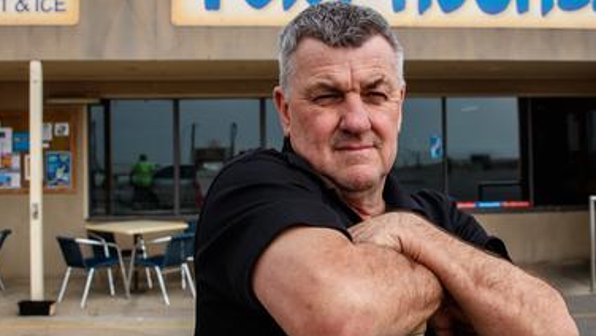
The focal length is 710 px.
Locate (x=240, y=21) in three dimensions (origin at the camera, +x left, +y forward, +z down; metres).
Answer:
(0.65, 8.07, -1.66)

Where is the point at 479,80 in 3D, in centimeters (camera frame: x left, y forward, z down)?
(-272, 1045, -132)

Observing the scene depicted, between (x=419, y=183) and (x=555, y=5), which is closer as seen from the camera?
(x=555, y=5)

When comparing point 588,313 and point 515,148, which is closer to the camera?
point 588,313

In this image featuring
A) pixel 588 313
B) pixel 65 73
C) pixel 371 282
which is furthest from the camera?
pixel 65 73

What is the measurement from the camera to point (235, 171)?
4.74ft

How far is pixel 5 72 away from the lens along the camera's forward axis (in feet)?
30.0

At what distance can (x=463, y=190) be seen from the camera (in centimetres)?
1056

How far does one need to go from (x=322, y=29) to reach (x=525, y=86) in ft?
31.5

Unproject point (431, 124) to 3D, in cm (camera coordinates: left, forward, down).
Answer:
(-201, 1053, -65)

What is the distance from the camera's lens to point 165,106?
10.4m

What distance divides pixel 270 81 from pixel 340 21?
878 cm

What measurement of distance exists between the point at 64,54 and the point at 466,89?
221 inches

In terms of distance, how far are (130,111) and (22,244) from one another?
2341 mm

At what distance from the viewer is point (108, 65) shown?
8.58m

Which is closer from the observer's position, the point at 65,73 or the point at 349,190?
the point at 349,190

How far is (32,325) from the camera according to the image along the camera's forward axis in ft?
24.4

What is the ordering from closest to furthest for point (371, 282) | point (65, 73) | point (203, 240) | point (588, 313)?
point (371, 282) < point (203, 240) < point (588, 313) < point (65, 73)

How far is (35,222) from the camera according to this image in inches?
317

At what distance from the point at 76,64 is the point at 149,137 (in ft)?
7.37

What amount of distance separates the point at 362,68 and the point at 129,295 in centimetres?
767

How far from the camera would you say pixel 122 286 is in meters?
9.48

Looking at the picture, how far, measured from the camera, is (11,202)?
10212mm
